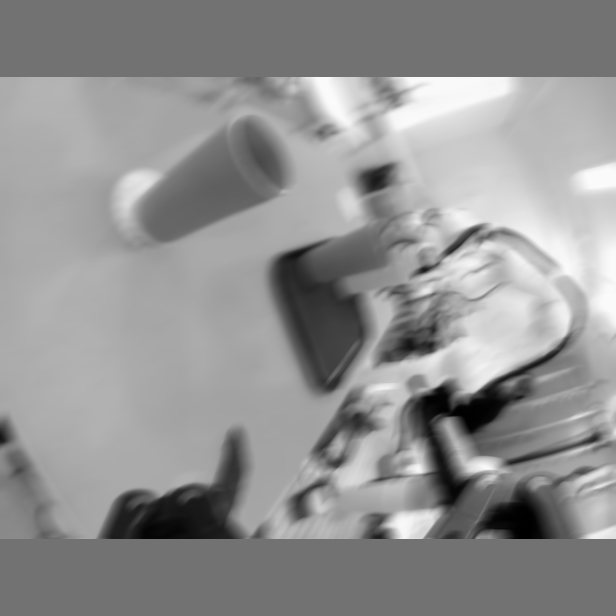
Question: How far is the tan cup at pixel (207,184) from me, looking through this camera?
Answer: approximately 287 mm

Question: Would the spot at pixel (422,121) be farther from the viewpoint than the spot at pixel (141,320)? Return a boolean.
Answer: true

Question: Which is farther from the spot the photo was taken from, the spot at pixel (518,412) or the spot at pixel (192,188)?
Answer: the spot at pixel (518,412)

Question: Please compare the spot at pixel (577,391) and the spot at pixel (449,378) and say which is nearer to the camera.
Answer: the spot at pixel (449,378)

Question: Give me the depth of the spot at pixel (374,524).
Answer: approximately 908 mm

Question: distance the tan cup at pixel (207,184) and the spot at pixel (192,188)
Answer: approximately 18 mm

